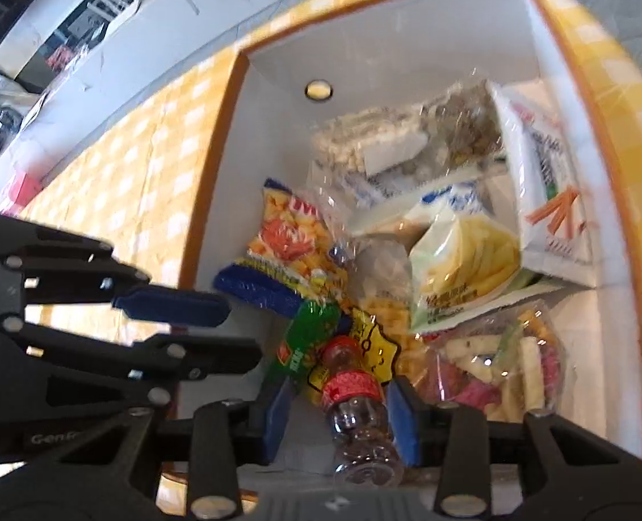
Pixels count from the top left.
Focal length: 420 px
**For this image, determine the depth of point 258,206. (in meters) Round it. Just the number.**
0.28

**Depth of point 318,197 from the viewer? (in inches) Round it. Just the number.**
11

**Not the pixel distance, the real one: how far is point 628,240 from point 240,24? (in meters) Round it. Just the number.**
1.66

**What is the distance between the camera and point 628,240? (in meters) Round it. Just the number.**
0.13

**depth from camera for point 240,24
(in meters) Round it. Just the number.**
1.45

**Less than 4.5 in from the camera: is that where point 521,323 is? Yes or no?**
no

